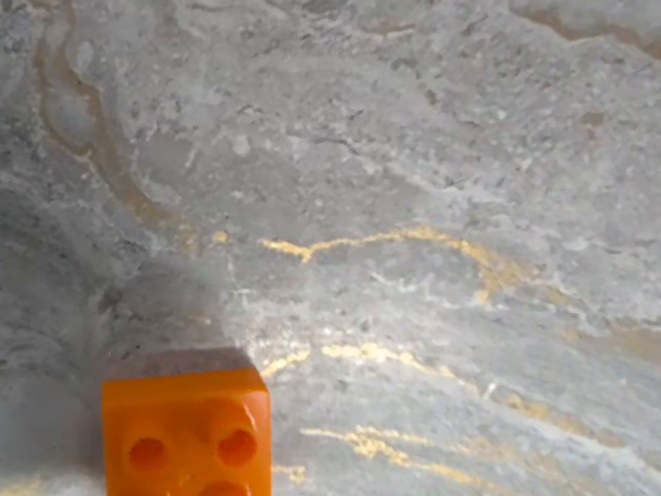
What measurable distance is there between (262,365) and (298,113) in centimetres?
4.8

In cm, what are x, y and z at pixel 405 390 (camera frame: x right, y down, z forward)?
(1.3, 2.8, 15.0)

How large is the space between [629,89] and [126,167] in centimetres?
10.0

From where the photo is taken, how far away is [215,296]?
13.1 centimetres

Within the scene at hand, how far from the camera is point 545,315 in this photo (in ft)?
0.513

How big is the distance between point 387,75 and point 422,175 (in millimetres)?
20

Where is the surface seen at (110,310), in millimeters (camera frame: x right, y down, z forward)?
(-43, 11, 124)

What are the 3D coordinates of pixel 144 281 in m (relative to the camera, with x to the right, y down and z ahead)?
(-0.037, 0.006, 0.125)

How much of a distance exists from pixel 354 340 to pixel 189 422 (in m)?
0.039

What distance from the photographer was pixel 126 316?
12.5cm

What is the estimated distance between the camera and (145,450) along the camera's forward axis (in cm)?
12.0

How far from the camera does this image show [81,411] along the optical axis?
12.7 centimetres

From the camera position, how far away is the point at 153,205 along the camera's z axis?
0.122 meters

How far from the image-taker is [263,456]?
0.129 metres

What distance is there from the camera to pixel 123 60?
11.4 centimetres

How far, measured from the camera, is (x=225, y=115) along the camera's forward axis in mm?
123

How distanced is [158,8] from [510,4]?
0.066 m
